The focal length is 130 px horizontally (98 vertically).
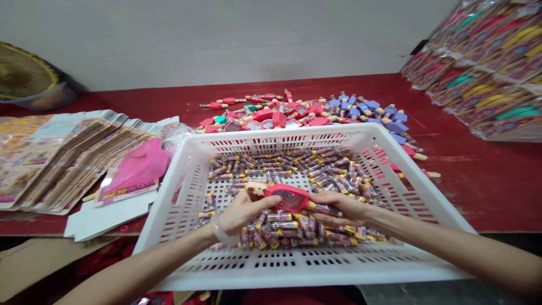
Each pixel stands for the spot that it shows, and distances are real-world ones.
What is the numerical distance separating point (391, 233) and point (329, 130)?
12.99 inches

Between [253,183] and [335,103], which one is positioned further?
[335,103]

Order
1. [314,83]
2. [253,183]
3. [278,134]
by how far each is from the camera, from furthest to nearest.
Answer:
[314,83]
[278,134]
[253,183]

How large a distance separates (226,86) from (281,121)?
761 mm

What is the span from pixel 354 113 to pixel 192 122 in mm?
865

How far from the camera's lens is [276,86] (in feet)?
2.992

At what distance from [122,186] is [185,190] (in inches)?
13.07

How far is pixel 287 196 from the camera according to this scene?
24.9 centimetres

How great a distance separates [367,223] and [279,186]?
0.577 ft

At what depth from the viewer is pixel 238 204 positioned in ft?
0.752

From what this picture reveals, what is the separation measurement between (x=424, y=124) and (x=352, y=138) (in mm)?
489

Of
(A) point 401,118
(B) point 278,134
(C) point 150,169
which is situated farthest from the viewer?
(A) point 401,118

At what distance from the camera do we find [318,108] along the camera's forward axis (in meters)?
0.582

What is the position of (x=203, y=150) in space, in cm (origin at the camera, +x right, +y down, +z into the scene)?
(-21.4, -1.2, 45.1)

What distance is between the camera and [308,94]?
824 millimetres

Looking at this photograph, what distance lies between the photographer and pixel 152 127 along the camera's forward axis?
2.255 feet

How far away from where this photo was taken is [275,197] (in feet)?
0.746

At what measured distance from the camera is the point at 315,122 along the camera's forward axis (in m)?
0.520

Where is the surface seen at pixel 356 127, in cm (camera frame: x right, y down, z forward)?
(27.5, -10.2, 41.1)

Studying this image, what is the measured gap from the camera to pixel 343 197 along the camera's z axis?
0.236 meters

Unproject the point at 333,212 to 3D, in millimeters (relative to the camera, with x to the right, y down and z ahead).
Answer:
(120, 143, 242)

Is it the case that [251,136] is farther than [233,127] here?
No
